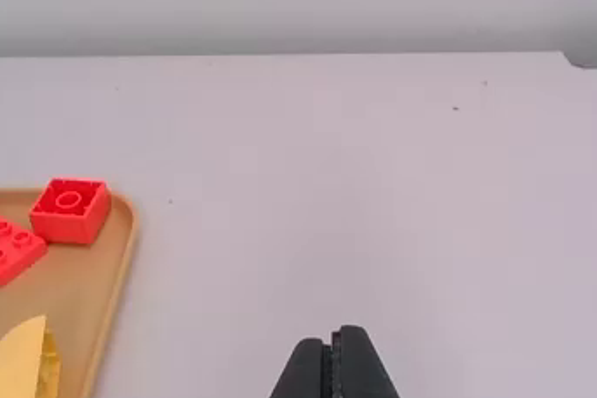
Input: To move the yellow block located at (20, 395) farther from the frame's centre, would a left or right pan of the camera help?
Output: right
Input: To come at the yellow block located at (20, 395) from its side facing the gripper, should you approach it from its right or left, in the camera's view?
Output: right
